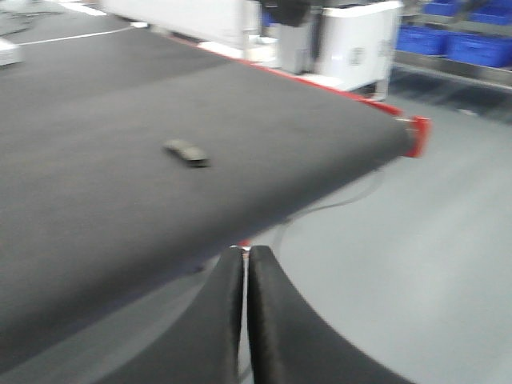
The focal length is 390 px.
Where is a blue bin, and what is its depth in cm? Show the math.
Location: (424, 40)
Edges: (420, 52), (424, 27)
Apparent span = sqrt((424 - 420)**2 + (52 - 27)**2) = 25 px
True span ~ 19.9 cm
Depth = focal length * true span / apparent span = 390 * 19.9 / 25 = 310.4 cm
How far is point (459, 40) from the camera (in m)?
2.849
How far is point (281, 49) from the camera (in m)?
2.052
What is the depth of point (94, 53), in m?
1.357
